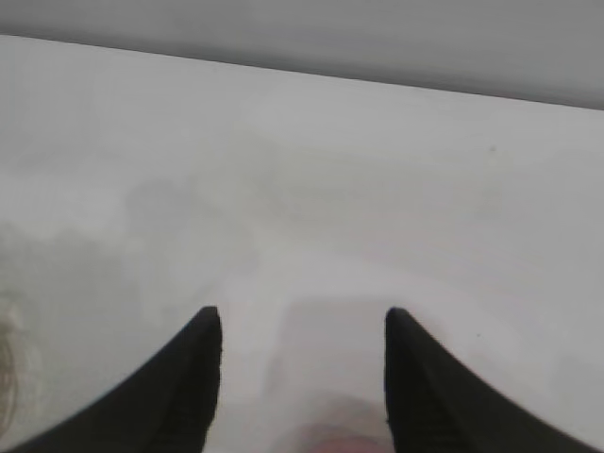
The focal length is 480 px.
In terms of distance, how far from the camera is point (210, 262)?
305mm

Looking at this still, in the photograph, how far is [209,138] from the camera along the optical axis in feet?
1.112

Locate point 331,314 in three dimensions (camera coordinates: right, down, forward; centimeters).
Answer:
(1.6, 5.8, 28.5)

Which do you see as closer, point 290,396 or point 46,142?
point 290,396

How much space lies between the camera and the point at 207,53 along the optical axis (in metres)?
0.416

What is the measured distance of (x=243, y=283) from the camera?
0.978ft

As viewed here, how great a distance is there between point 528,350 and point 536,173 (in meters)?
0.107

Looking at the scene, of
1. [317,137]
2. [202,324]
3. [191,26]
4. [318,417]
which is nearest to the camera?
[202,324]

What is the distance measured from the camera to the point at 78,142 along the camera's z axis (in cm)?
35.3

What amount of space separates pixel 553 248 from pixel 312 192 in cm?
14.6

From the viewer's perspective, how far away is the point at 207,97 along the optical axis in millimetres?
353

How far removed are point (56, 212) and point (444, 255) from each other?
258mm

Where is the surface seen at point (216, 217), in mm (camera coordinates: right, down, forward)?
(-58, 1, 316)

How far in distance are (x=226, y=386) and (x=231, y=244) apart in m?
0.085

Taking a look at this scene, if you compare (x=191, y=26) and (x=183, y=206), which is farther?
(x=191, y=26)

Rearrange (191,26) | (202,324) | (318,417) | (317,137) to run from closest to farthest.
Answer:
1. (202,324)
2. (318,417)
3. (317,137)
4. (191,26)

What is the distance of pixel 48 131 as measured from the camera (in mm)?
361

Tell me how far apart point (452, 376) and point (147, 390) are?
0.176ft

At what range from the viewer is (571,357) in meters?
0.262

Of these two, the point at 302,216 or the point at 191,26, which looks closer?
the point at 302,216

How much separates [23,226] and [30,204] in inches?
0.63

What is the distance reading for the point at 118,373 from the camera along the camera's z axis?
0.953 feet

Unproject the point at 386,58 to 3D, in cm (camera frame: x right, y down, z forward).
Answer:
(6.2, -12.1, 37.2)
